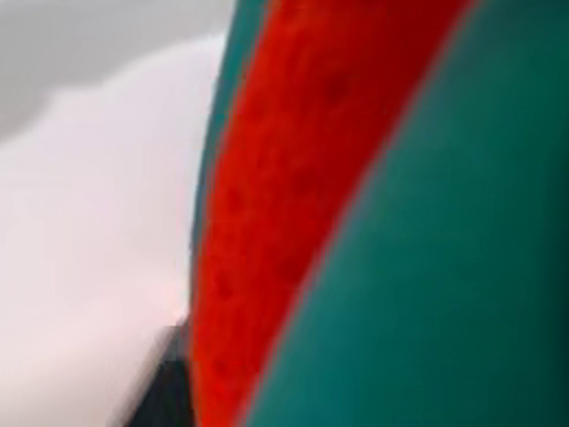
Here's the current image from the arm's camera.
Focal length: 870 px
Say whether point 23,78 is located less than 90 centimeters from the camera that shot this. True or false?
True.
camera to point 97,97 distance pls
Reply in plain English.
Somewhere near 34.9 centimeters.
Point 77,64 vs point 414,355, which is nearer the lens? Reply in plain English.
Point 414,355 is nearer.
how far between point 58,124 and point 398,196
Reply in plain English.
About 30.3 centimeters.
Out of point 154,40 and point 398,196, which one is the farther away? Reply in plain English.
Looks like point 154,40.
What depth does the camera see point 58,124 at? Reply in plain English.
It's roughly 34.1 centimeters from the lens.
